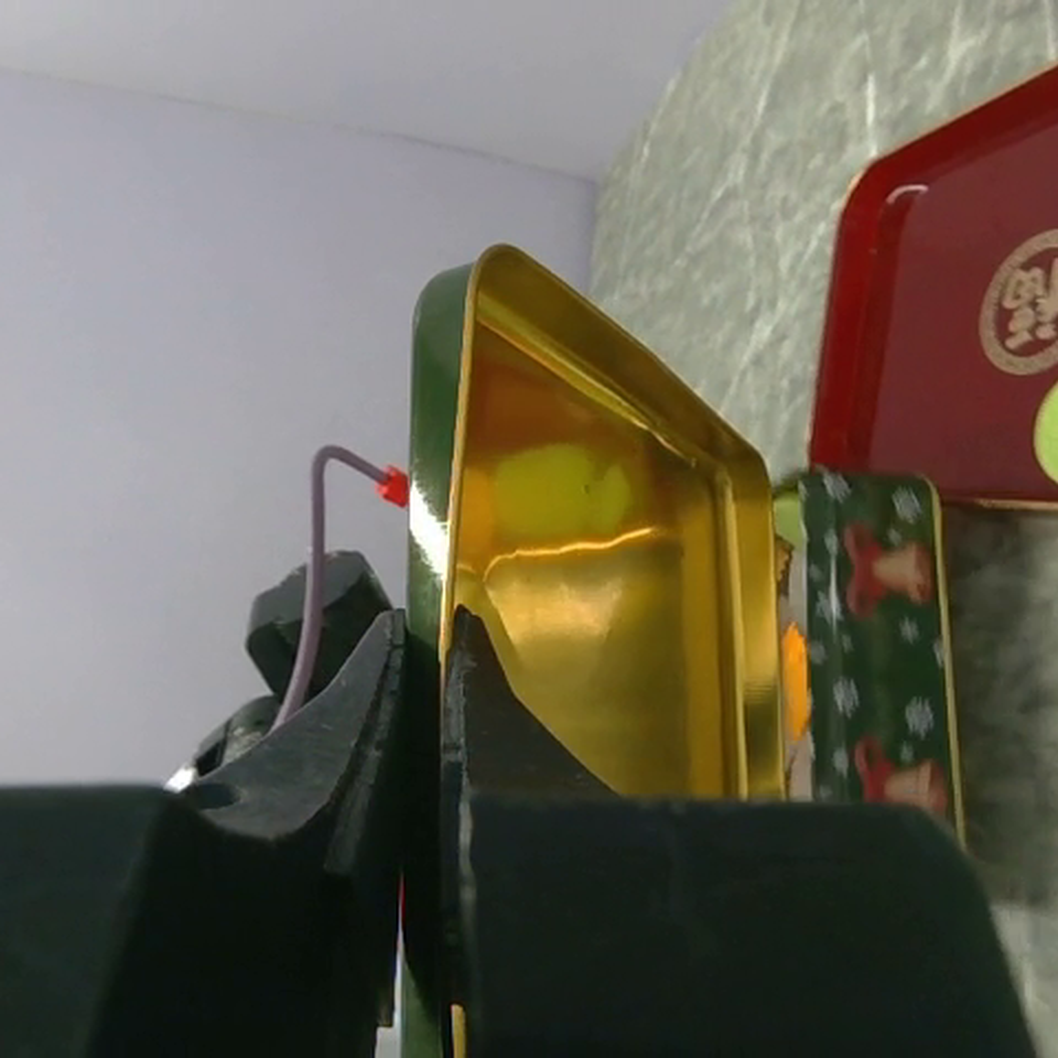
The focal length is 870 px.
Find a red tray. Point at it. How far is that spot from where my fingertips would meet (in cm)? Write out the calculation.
Where the fingertips would meet: pixel (430, 632), depth ≈ 14.9 cm
Red tray: pixel (990, 265), depth ≈ 36.4 cm
Forward = object depth - fingertip depth = 36.4 - 14.9 = 21.5 cm
Right of the fingertips ≈ 22.9 cm
Down from the fingertips ≈ -12.8 cm
Total distance = sqrt(forward^2 + right^2 + down^2) = sqrt(21.5^2 + 22.9^2 + (-12.8)^2) = 33.9 cm
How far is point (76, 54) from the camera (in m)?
0.805
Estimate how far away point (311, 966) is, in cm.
6.0
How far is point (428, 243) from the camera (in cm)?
91.7
